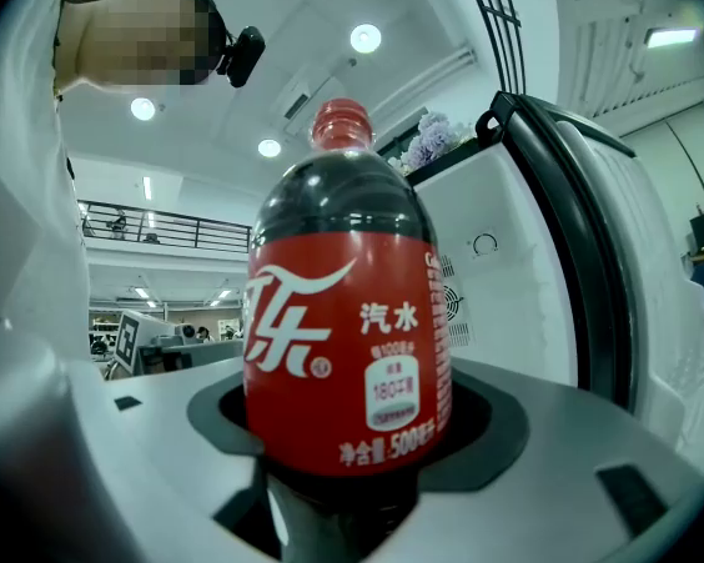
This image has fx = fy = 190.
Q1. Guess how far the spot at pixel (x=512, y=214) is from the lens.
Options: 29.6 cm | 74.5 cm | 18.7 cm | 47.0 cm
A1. 18.7 cm

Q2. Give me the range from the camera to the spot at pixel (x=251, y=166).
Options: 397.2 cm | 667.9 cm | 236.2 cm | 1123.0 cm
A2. 397.2 cm

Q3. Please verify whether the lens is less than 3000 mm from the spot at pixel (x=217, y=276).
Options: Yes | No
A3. No

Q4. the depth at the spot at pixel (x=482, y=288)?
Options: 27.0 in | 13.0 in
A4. 13.0 in

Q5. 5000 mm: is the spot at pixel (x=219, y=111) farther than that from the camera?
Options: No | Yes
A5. No

